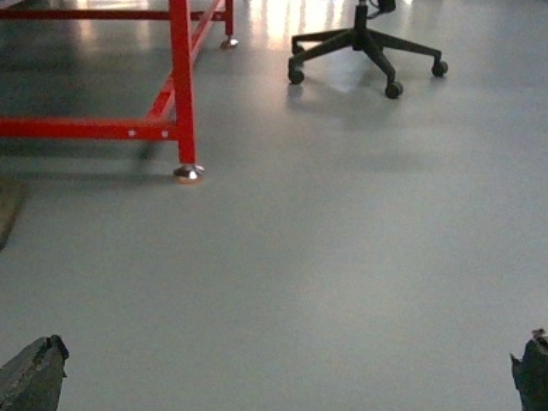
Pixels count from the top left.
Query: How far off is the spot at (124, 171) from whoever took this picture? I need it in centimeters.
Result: Roughly 144.8 centimeters from the viewpoint.
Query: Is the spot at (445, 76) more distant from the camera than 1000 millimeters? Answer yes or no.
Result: Yes
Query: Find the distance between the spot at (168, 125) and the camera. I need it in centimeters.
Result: Its depth is about 135.1 centimeters.
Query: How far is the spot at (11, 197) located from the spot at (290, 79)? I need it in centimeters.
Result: roughly 117.2 centimeters
